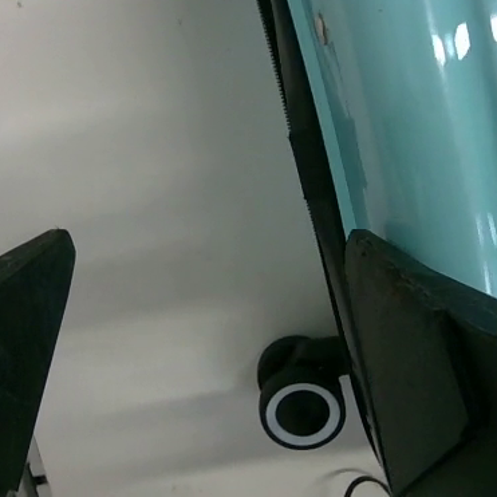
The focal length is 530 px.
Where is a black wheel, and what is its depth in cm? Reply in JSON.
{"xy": [277, 355], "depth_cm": 35.8}
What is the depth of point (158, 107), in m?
0.347
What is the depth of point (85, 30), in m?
0.342
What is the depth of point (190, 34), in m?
0.338
